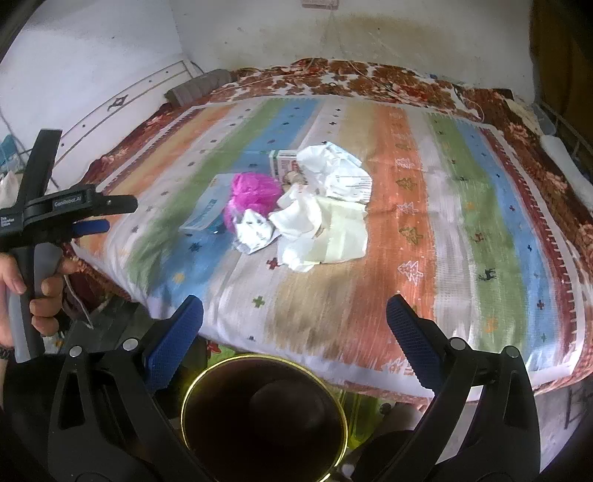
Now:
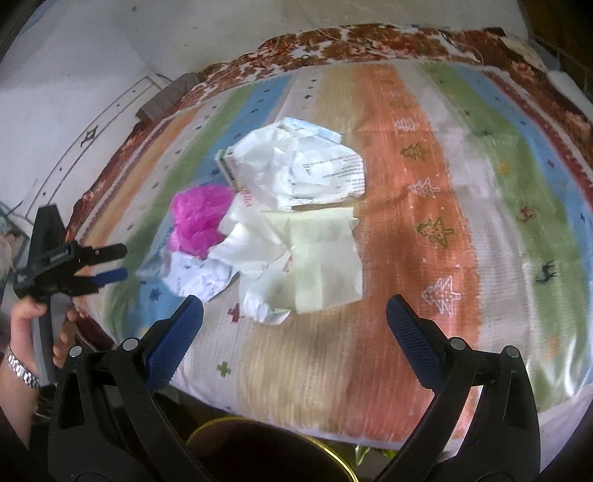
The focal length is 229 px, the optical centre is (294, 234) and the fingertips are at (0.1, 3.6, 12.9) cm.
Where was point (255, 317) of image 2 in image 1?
[289, 266]
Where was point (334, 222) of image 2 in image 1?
[355, 210]
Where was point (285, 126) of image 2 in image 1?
[330, 148]
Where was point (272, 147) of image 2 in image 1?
[324, 160]
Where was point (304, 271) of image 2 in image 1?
[336, 233]
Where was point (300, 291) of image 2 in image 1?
[331, 245]
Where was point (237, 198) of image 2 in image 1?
[294, 186]
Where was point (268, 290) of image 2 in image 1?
[300, 250]
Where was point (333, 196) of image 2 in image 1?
[353, 198]
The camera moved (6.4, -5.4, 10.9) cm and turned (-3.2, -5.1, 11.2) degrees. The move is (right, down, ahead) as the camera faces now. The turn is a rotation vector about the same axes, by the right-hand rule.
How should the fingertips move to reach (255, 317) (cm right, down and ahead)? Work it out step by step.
Match in image 1: (289, 266)
Lens distortion: too large to triangulate
Depth ≈ 20.1 cm
Right of the camera ≈ -3.7 cm
Down from the camera ≈ 7.8 cm
From the fingertips = (right, down, depth) − fingertips = (-3.7, 7.8, 20.1) − (0.1, 3.6, 12.9) = (-3.8, 4.2, 7.2) cm
Would closing now pinch that exact spot? no
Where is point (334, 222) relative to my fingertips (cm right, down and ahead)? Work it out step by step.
Match in image 1: (355, 210)
Lens distortion: small
Without the rotation = (355, 210) rotated by (3.2, 5.1, -11.2) degrees = (371, 182)
Shift in y = 182 − 222 = -40 px
Pixels from centre = 182 − 234 = -52 px
Depth = (focal length × move down − pixels from centre × move ahead) / shift = (229 × (-5.4) − (-52) × 10.9) / (-40) = (-1236.6 − (-566.8)) / (-40) = -669.8 / (-40) = 16.7 cm
Right of the camera = (x − centre x) × depth / focal length = (334 − 294) × 16.7 / 229 = 2.9 cm
Down from the camera = (y − centre y) × depth / focal length = (222 − 234) × 16.7 / 229 = -0.9 cm
From the fingertips = (right, down, depth) − fingertips = (2.9, -0.9, 16.7) − (0.1, 3.6, 12.9) = (2.8, -4.5, 3.8) cm
Would closing now pinch that exact spot? no
